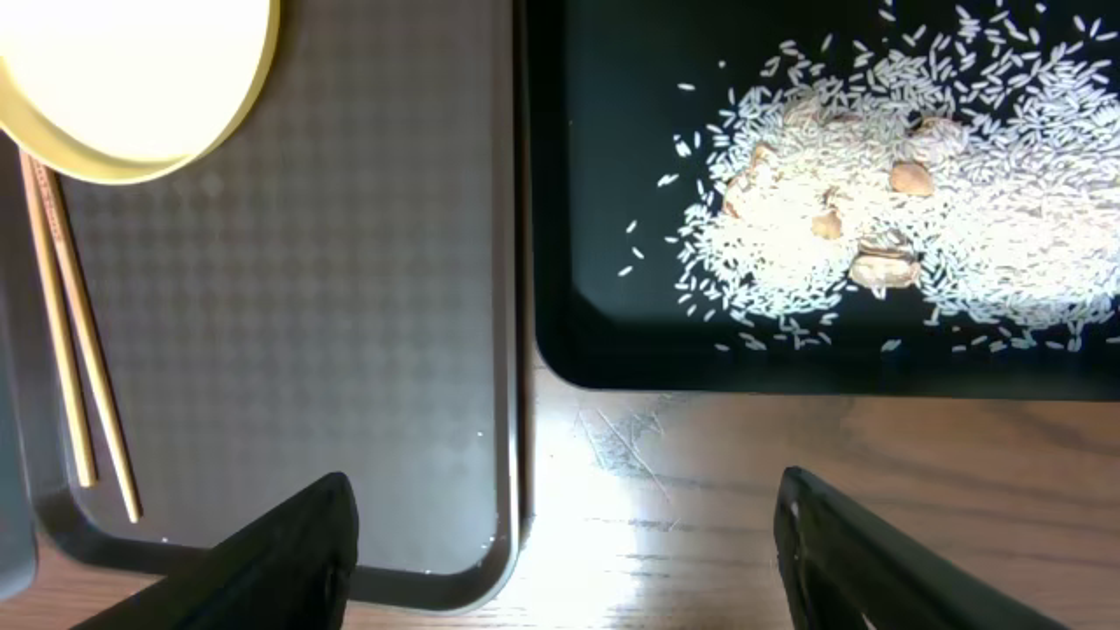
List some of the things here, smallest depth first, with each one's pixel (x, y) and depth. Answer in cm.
black tray: [611, 83], 25.4 cm
gray baking tray: [333, 286], 29.3 cm
yellow bowl: [102, 91], 29.5 cm

